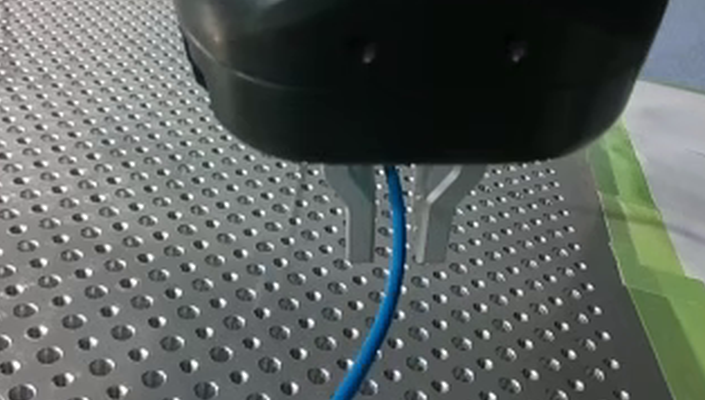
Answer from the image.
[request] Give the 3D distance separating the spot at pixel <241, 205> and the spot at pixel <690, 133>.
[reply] 45.8 centimetres
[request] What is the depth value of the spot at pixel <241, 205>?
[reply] 36.9 centimetres
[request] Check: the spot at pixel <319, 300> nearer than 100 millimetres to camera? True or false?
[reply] False
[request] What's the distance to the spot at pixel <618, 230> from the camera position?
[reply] 42.9 centimetres
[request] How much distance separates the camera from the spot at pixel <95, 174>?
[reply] 36.7 centimetres
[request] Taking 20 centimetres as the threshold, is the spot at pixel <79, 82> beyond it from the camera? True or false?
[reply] True
